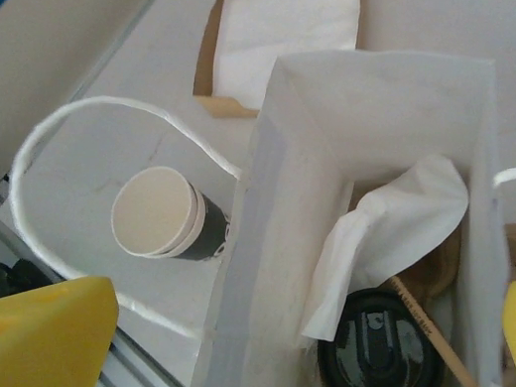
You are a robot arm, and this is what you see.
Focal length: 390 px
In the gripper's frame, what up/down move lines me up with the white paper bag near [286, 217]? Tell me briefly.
Move the gripper 2.9 inches down.
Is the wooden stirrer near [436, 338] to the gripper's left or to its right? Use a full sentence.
Relative to the gripper, the wooden stirrer near [436, 338] is on the right.
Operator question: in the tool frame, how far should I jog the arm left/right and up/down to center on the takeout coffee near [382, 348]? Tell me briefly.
Go 2.0 inches to the right and 6.4 inches down.
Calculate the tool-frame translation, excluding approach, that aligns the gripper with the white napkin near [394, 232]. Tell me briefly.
Go 2.6 inches to the right and 4.3 inches down.
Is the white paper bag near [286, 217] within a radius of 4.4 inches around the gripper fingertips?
no
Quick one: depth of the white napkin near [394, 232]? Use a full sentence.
Looking through the camera, the white napkin near [394, 232] is about 11.6 inches away.
